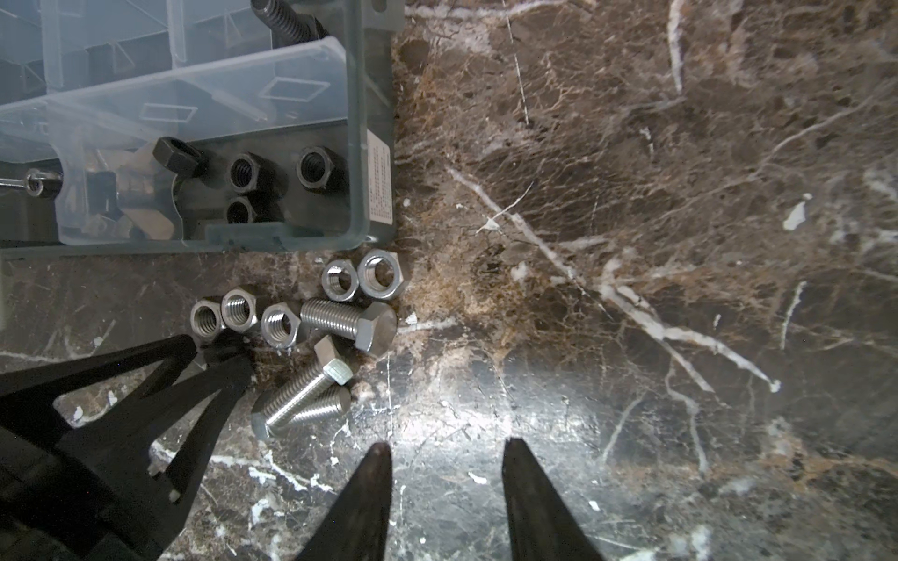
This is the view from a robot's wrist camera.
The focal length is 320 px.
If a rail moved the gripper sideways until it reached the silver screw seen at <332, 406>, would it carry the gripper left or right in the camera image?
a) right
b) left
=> b)
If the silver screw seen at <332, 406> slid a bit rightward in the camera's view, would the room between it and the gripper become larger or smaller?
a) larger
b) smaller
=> b)
